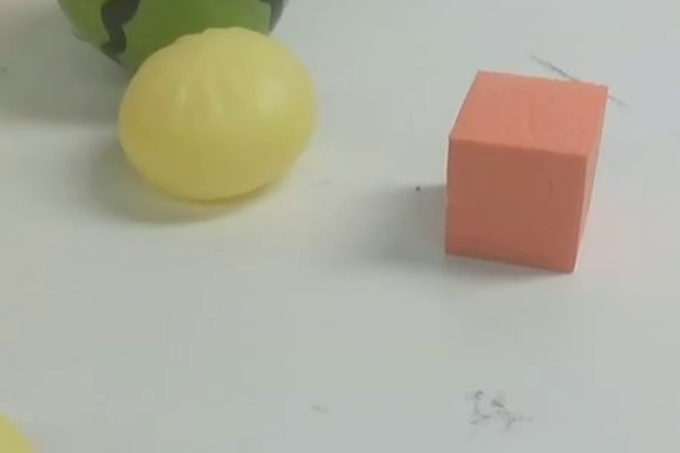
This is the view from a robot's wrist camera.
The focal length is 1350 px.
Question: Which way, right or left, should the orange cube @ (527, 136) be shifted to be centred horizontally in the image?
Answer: Left.

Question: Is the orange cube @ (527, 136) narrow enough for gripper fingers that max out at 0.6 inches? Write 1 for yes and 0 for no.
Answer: 0

